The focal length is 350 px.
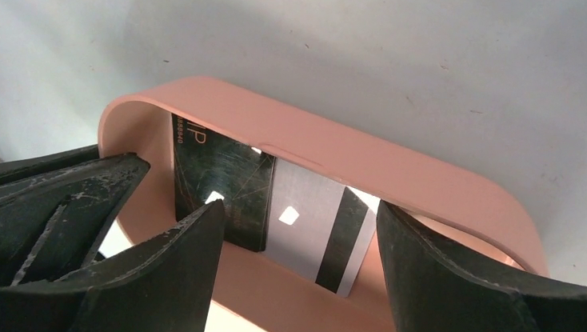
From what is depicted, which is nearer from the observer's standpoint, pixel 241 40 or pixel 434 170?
pixel 434 170

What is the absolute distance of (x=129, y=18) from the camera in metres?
0.174

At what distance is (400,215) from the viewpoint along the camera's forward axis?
0.397ft

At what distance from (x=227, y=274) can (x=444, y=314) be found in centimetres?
13.1

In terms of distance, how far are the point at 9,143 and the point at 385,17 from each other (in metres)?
0.325

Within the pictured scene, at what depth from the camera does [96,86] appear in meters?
0.210

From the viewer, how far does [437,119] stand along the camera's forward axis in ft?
0.419

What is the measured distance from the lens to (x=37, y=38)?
0.215 metres

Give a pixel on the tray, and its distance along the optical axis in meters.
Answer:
(345, 161), 0.119 meters

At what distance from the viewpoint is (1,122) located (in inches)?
11.25

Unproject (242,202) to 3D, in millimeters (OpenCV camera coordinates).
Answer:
(-27, 19, 182)

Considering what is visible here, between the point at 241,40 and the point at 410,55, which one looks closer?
the point at 410,55

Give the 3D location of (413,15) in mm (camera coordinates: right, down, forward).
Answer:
(41, -51, 116)

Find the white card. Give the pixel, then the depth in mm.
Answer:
[313, 245], 179 mm

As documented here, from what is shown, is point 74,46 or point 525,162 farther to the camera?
point 74,46

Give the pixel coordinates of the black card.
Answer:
[225,189]

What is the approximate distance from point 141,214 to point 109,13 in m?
0.106

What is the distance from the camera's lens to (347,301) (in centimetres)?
18.4

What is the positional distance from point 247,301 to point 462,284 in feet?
0.434

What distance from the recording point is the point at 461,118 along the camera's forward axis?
0.124 meters
